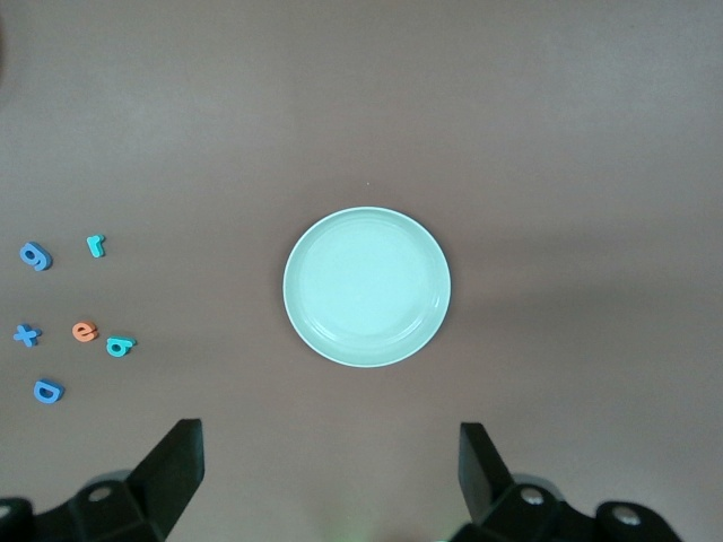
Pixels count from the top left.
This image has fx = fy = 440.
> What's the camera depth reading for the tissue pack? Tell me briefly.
I can't answer that: there isn't a tissue pack in the photo.
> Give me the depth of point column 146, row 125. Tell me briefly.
I'd say 19.4 inches.
